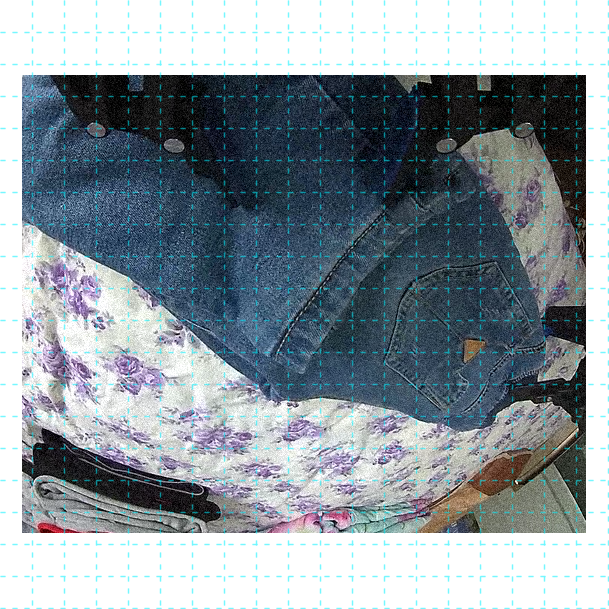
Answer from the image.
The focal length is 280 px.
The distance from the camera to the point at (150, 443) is 24 cm.
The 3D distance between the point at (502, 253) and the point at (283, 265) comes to 13 cm.
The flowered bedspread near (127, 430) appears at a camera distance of 22 cm.
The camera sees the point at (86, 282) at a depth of 14 cm.
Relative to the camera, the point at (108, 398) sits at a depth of 19 cm.
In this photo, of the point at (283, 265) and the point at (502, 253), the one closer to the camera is the point at (283, 265).
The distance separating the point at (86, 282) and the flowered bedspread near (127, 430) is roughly 17 cm.
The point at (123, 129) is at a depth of 6 cm.
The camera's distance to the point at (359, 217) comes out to 11 cm.
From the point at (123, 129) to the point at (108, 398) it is 22 cm.
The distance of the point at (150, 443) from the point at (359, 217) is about 29 cm.
